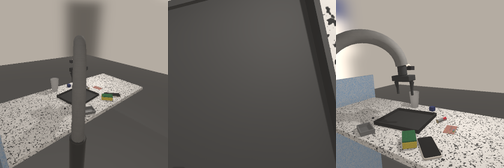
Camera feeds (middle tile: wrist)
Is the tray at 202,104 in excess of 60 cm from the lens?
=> no
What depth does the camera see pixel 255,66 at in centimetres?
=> 28.8 cm
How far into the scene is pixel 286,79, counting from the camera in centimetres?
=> 29.8 cm
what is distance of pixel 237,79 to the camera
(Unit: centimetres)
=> 28.5 cm
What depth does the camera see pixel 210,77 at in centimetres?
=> 27.8 cm
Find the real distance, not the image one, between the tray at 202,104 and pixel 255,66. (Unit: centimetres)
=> 6.8 cm
